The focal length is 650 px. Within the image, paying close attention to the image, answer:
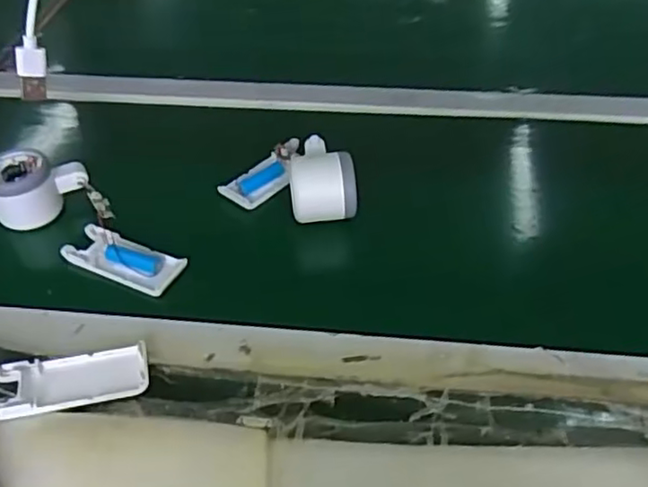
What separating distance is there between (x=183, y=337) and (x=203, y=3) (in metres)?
0.667

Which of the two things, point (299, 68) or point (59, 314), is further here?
point (299, 68)

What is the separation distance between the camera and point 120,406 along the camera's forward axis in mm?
441

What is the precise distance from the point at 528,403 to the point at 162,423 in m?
0.245

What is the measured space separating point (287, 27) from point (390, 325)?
475 millimetres

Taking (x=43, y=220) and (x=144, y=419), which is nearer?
(x=144, y=419)

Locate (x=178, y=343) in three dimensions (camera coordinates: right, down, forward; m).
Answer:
(-0.109, 0.075, 0.484)

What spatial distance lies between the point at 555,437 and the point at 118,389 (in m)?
0.295

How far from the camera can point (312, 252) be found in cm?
59.6

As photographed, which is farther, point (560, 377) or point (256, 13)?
point (256, 13)

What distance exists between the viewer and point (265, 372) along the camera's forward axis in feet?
1.519

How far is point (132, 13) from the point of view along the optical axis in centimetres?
100.6

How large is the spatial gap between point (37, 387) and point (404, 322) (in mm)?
590

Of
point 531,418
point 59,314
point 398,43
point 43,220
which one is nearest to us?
point 531,418

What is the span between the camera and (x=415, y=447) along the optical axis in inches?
16.45

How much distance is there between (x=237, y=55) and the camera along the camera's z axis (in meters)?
1.003

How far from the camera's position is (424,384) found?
0.453m

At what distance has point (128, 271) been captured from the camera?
0.533 metres

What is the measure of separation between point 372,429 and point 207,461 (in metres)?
0.108

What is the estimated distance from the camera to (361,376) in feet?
1.509

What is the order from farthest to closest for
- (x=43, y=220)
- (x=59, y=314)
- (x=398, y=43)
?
(x=398, y=43)
(x=43, y=220)
(x=59, y=314)

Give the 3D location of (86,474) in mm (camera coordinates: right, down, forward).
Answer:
(-146, 143, 398)

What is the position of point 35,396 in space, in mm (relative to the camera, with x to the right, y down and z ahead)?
(-195, 103, 436)
